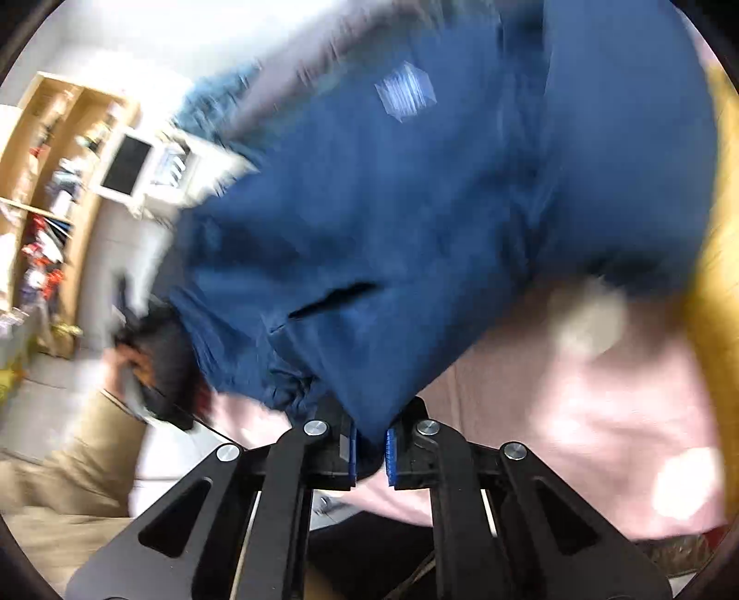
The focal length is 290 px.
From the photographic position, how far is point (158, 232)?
1.395m

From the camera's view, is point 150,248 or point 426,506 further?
point 150,248

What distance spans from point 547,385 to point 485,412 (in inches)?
2.25

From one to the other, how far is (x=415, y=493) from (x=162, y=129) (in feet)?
5.623

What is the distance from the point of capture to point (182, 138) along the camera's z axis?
97.4cm

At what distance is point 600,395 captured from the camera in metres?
0.152

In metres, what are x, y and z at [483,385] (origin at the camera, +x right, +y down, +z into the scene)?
(0.096, 0.073, 0.217)

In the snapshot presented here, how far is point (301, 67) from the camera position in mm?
809

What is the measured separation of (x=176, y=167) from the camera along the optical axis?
1.012 metres

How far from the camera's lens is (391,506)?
262 millimetres

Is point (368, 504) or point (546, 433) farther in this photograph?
point (368, 504)

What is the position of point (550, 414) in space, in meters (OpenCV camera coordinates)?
(0.143, 0.091, 0.176)

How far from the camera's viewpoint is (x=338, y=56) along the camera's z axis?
0.719m

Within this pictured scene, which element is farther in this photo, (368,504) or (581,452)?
(368,504)

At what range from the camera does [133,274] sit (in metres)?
1.300

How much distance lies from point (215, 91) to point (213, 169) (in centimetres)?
73.4

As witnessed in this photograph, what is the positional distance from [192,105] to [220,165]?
0.687 metres

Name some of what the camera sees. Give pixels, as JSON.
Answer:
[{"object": "yellow cloth", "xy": [713, 276]}, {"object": "blue jacket", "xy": [415, 207]}]
